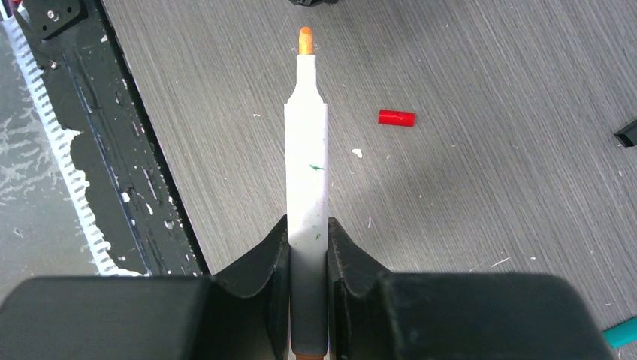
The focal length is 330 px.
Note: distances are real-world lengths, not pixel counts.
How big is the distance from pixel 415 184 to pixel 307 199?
0.689 ft

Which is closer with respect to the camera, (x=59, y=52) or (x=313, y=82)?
(x=313, y=82)

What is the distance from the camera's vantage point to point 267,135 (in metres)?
0.318

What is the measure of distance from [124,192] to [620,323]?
477 mm

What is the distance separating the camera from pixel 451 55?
10.78 inches

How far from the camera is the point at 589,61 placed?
25.0cm

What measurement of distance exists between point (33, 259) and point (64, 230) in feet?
0.207

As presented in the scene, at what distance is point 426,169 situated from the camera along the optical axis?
0.930 ft

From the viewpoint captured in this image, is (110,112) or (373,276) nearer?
(373,276)

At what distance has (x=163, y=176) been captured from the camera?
0.351 metres

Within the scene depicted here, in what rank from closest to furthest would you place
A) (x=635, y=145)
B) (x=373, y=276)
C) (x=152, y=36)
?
(x=373, y=276) → (x=635, y=145) → (x=152, y=36)

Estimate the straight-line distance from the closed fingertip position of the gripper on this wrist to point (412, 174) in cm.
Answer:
16.6

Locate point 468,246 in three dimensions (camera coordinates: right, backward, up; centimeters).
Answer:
(13.2, -27.8, -5.4)

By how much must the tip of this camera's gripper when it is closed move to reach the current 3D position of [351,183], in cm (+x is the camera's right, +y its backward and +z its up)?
(3.7, -15.1, 1.9)

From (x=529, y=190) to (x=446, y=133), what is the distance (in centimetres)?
8.1

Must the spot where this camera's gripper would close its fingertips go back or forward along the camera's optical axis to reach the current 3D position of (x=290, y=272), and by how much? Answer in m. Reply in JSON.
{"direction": "back", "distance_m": 0.044}

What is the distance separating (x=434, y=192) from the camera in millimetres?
283

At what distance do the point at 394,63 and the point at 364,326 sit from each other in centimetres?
27.7

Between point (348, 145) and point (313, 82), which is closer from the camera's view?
point (313, 82)

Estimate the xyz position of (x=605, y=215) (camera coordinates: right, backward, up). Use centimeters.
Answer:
(22.8, -25.3, -2.5)

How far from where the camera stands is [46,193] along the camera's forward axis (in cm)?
38.6

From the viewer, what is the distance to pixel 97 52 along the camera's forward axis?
36.1 cm

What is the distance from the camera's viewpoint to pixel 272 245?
0.343 feet

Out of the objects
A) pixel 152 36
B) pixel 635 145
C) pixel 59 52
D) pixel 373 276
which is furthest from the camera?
pixel 59 52

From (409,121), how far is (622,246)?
19.1 centimetres

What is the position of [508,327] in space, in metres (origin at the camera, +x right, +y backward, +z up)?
(0.019, -0.031, -0.014)

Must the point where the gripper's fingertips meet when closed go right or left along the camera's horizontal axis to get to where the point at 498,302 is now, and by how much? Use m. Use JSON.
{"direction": "right", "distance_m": 0.021}
